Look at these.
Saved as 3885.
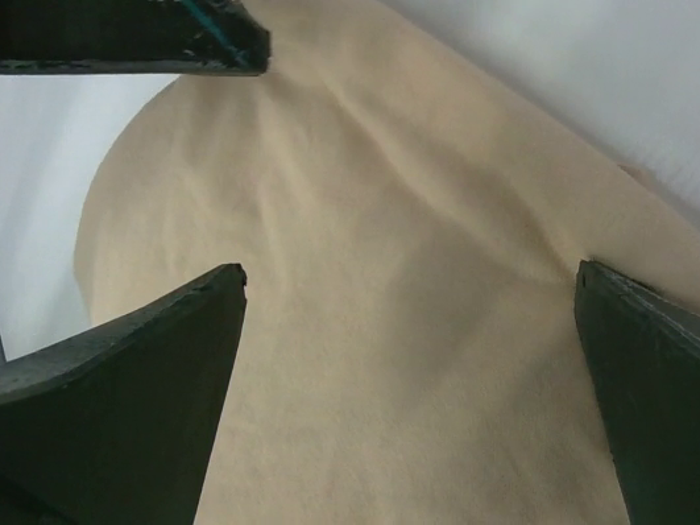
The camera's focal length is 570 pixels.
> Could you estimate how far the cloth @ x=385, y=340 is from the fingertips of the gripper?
The separation between the fingertips and the cloth @ x=385, y=340 measures 3.8 cm.
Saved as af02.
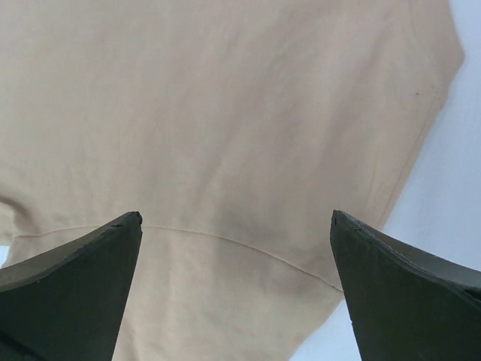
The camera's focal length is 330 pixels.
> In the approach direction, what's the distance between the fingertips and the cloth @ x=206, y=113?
Looking down the gripper's axis, the fingertips are behind the cloth @ x=206, y=113 by 9.6 cm.
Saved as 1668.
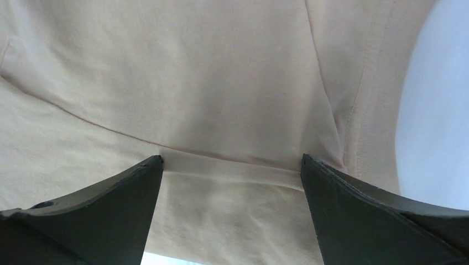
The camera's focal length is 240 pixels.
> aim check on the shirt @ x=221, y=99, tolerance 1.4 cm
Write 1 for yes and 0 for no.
0
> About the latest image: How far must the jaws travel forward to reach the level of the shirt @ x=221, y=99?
Ignoring sideways offset, the shirt @ x=221, y=99 is ahead of the fingertips along the tool axis by 2.6 cm.
